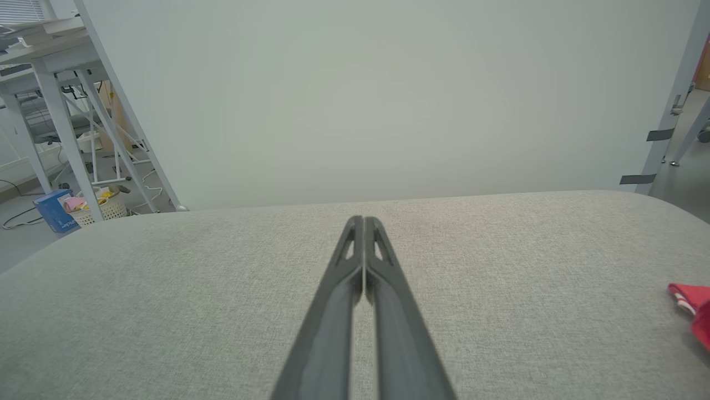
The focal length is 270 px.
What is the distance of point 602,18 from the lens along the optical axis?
421mm

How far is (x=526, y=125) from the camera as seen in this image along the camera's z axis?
528 mm

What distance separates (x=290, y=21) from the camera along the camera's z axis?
0.52m

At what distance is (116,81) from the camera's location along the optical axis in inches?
25.72

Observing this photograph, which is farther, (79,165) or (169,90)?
(79,165)

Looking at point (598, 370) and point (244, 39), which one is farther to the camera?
point (244, 39)

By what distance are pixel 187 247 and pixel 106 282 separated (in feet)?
0.33

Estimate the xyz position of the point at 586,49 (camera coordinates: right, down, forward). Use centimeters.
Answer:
(40.1, -25.6, 44.7)

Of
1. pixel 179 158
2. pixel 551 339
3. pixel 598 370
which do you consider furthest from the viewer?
pixel 179 158

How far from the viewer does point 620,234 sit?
0.966 feet

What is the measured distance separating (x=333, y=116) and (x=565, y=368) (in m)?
0.54

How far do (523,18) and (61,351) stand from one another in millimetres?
761

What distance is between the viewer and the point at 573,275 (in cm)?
25.0

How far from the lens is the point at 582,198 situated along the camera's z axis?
0.38 metres

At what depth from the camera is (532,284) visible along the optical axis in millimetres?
248

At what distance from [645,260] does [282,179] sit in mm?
665

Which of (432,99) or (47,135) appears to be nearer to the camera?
(432,99)

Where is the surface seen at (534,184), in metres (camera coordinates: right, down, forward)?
(0.394, -0.029, 0.583)

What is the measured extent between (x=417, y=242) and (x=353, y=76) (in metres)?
0.38

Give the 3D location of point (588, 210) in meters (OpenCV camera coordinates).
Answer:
(0.307, 0.016, 0.344)

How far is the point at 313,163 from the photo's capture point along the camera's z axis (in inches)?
26.19

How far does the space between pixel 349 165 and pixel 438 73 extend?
269 millimetres

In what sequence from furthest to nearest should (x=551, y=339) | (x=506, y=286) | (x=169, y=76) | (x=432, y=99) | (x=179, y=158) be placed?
(x=179, y=158) > (x=169, y=76) > (x=432, y=99) > (x=506, y=286) > (x=551, y=339)
